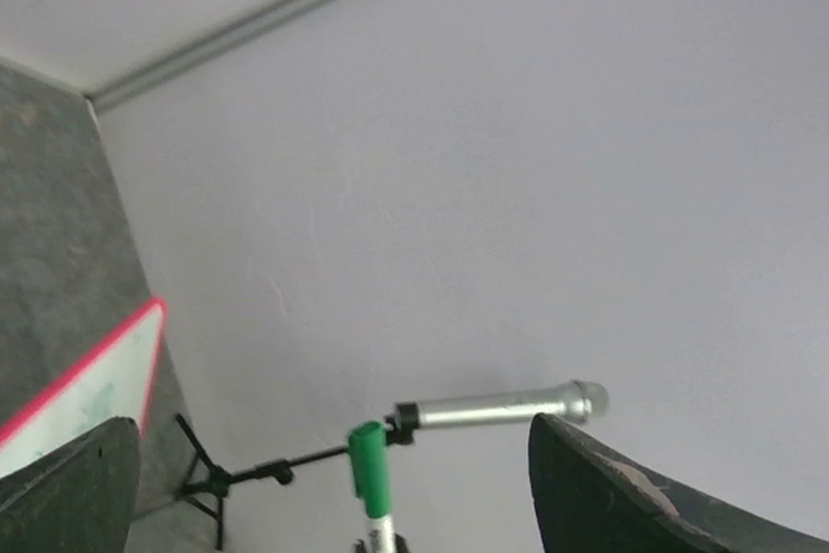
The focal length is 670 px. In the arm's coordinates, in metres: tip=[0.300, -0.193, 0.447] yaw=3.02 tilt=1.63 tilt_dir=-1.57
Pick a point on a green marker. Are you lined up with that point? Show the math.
Green marker: at (368, 441)
Spot straight below the gripper: left of the image
Error right in the image ≈ 0.085 m
Error up in the image ≈ 0.067 m
Image right, in the arm's axes = (cos(yaw), sin(yaw)) = (cos(3.02), sin(3.02)) = (-0.993, 0.121)
Image up, in the arm's axes = (-sin(yaw), cos(yaw)) = (-0.121, -0.993)
Move = error right × image right + error up × image up = 0.085 × (-0.993, 0.121) + 0.067 × (-0.121, -0.993) = (-0.093, -0.056) m
New position = tip + move = (0.300, -0.193) + (-0.093, -0.056) = (0.207, -0.249) m
Length of the move = √((-0.093)² + (-0.056)²) = 0.109 m
Lined up (within 0.02 m)? 0.109 ≥ 0.02, so no
